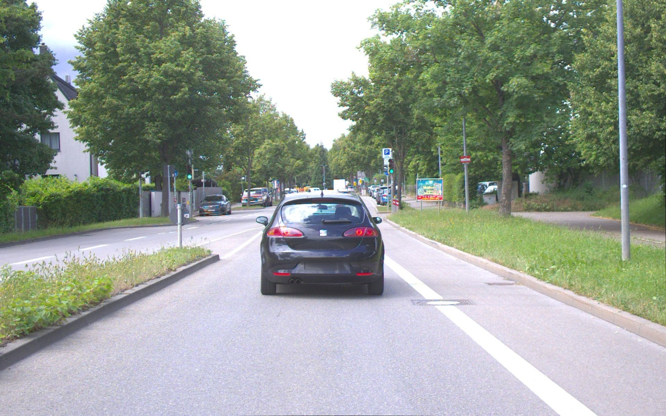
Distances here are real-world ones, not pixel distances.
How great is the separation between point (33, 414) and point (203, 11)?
172 feet

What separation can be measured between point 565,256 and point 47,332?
1210cm

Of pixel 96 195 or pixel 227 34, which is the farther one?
pixel 96 195

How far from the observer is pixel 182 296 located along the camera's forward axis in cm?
1667

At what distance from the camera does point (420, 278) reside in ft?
66.4

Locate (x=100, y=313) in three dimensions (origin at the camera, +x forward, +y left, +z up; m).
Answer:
(13.11, 2.54, -1.21)

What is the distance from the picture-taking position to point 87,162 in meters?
77.3

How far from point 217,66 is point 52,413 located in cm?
5299

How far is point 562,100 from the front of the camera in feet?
137

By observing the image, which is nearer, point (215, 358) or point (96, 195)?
point (215, 358)

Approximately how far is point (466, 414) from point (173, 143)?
5291 cm

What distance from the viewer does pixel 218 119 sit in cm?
5765

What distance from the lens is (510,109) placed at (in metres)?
44.8

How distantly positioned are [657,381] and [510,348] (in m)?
2.11

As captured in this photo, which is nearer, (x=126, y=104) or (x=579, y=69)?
(x=579, y=69)

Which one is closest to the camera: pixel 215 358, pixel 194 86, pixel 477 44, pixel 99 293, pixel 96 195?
pixel 215 358

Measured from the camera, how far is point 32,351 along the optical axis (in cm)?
1038

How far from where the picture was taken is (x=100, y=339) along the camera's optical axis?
11970 mm

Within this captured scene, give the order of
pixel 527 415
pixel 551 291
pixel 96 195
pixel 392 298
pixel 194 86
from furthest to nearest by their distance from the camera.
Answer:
1. pixel 96 195
2. pixel 194 86
3. pixel 551 291
4. pixel 392 298
5. pixel 527 415

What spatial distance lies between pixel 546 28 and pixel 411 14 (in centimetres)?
518

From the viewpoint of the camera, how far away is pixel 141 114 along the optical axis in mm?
57586

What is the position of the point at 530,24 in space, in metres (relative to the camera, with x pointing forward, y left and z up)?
(44.91, -7.55, 6.72)

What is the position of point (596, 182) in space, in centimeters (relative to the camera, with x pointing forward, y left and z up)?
(6455, -1442, 113)
